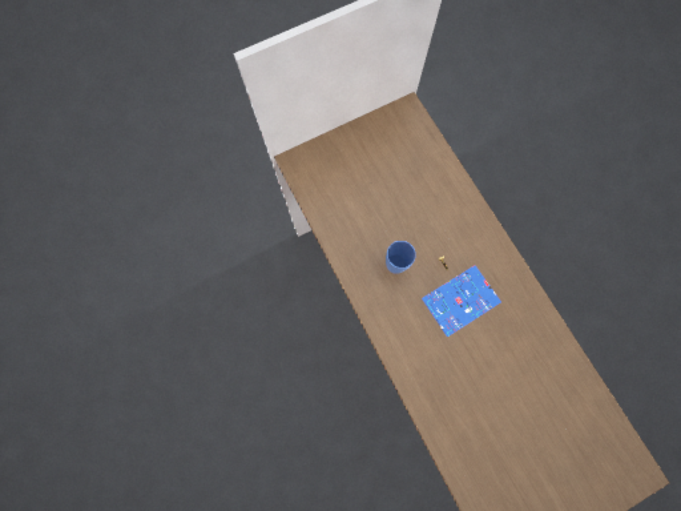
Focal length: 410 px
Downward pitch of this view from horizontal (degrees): 75
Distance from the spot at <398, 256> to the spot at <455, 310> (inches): 8.9
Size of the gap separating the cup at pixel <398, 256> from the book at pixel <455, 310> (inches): 3.7
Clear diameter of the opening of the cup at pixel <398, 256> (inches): 2.9
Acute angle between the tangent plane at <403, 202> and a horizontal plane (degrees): 0
